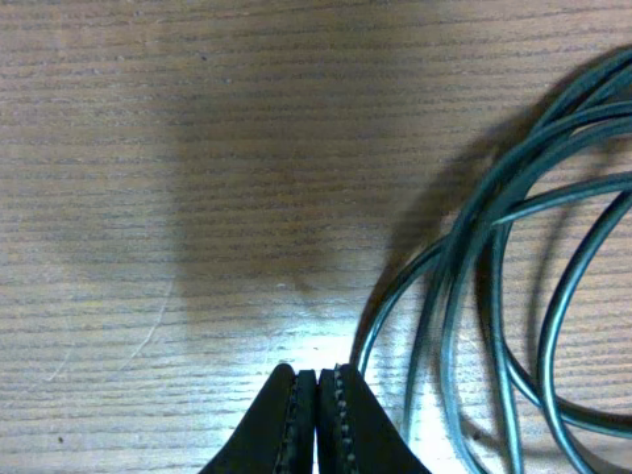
Input: What distance is pixel (8,398) from the camera at? Round it.
Output: 13 cm
Input: Estimate how far from the lens pixel (486,342) is. Round it.
Output: 13 cm
Input: At what distance from the camera does pixel (206,341) appear? Round it.
Output: 13 cm
Input: Estimate the distance from the camera to pixel (290,28). Round it.
Output: 12 cm
Input: Could you tell me how far apart pixel (206,341) and pixel (408,400) really are? Round it.
Output: 6 cm
